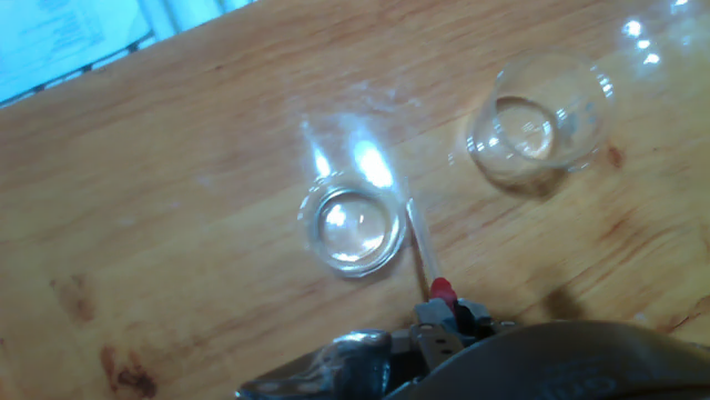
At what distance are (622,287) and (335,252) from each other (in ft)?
0.788

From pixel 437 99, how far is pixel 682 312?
0.269 metres

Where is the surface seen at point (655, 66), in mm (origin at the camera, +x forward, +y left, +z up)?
(431, -250, 117)

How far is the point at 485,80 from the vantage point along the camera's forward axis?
0.433 meters

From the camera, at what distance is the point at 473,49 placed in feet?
1.426

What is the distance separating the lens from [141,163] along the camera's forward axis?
0.433 meters

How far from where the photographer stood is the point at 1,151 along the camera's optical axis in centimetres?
43.5

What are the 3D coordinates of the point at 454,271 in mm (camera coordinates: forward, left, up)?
(422, -77, -57)

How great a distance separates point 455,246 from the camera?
0.423 metres

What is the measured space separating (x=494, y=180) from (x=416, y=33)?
0.471 ft

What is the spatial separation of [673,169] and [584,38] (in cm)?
13.4

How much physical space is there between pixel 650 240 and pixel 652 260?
0.017 m

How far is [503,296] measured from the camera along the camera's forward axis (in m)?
0.419

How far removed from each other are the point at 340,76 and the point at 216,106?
4.32 inches

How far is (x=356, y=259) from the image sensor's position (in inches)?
16.49

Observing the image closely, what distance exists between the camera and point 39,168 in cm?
43.4

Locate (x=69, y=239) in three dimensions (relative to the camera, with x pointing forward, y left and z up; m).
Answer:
(0.430, 0.250, -0.031)

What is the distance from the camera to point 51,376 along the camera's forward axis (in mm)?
422
